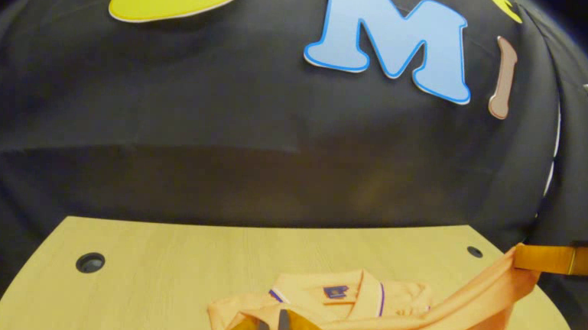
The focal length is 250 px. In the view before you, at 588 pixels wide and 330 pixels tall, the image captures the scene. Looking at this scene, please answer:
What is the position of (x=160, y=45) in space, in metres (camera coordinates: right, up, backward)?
(-0.234, 0.270, -0.358)

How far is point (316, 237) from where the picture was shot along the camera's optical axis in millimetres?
476

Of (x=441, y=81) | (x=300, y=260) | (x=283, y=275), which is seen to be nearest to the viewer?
(x=283, y=275)

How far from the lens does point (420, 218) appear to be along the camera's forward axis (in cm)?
56.3

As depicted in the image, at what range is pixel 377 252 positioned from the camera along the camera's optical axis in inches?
17.51

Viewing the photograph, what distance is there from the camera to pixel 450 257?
1.476ft

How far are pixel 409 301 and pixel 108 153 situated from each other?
624 millimetres

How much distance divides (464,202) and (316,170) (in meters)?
0.489

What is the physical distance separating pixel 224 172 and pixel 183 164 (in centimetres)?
8.0

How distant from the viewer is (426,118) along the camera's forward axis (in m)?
0.480

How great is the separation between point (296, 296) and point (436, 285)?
282 millimetres

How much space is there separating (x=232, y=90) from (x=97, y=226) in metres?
0.417

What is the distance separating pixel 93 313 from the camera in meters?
0.181

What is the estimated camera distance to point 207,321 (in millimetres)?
234

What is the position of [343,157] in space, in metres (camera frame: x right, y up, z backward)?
(0.096, 0.018, -0.468)

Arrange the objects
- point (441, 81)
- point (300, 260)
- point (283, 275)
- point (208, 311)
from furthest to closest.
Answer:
point (441, 81)
point (300, 260)
point (283, 275)
point (208, 311)

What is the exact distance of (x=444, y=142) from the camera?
509mm

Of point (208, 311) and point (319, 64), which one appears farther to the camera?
point (319, 64)

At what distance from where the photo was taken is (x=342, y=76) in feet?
1.387

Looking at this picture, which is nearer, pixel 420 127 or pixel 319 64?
pixel 319 64

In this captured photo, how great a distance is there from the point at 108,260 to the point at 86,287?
0.258 feet

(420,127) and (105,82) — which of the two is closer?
(105,82)

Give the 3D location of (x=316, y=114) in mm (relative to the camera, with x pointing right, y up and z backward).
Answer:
(43, 105, -440)
